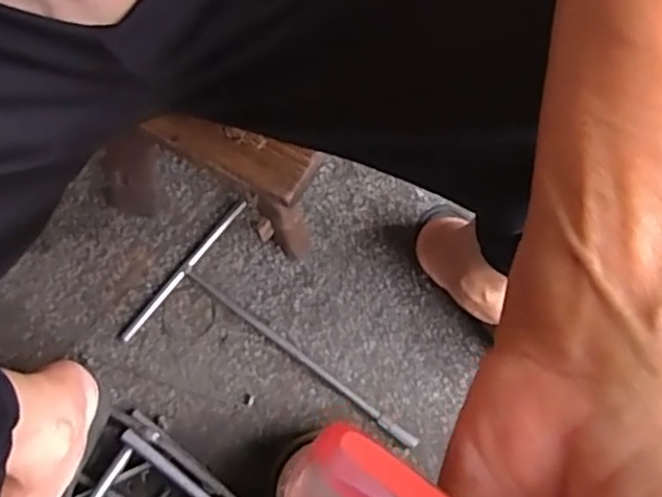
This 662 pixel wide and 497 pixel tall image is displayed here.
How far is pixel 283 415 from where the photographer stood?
628 mm

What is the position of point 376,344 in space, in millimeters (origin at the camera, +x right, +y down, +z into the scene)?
(45, 93, 645)

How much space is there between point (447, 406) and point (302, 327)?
0.521ft

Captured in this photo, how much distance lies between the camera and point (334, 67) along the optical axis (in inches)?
14.16

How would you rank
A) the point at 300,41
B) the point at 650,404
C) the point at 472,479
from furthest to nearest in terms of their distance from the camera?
the point at 300,41
the point at 472,479
the point at 650,404

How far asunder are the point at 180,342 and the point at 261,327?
80 millimetres

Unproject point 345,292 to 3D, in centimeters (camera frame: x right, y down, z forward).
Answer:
(1.5, 4.5, 66.3)

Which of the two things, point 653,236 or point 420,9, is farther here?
point 420,9

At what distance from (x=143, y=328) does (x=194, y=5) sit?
0.38 m

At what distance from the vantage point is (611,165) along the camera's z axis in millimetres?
164

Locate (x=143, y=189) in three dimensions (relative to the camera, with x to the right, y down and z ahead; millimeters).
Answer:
(-182, -57, 646)

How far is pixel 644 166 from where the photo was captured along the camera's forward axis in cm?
16.1

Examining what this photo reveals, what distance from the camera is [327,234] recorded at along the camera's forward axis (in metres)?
0.68

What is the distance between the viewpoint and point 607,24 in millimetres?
180

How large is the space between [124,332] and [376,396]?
0.26 m

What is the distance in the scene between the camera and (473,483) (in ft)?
0.55

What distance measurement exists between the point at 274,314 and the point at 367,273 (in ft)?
0.34

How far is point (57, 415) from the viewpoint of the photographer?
49.5cm

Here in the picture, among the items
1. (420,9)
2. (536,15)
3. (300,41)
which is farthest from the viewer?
(300,41)

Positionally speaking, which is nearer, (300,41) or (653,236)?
(653,236)

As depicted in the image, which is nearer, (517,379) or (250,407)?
(517,379)

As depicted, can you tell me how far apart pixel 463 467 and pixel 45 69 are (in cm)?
32.4

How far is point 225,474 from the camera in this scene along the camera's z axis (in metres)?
0.60
